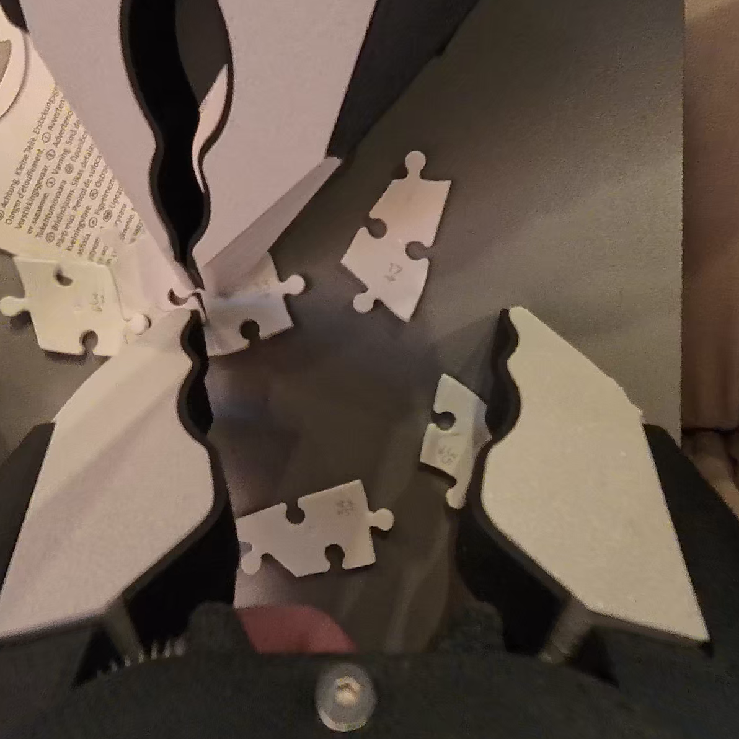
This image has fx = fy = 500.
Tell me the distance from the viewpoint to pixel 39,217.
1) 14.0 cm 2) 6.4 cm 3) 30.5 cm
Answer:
1) 14.0 cm
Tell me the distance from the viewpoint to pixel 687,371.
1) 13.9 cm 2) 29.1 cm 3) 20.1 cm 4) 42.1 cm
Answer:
3) 20.1 cm
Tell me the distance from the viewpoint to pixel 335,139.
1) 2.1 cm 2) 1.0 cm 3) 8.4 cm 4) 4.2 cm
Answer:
3) 8.4 cm
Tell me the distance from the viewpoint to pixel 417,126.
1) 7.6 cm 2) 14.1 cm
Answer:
2) 14.1 cm
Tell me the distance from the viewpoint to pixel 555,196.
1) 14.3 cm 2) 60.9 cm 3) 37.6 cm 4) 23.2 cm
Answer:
1) 14.3 cm
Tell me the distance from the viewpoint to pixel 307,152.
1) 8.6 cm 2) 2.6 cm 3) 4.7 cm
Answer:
1) 8.6 cm
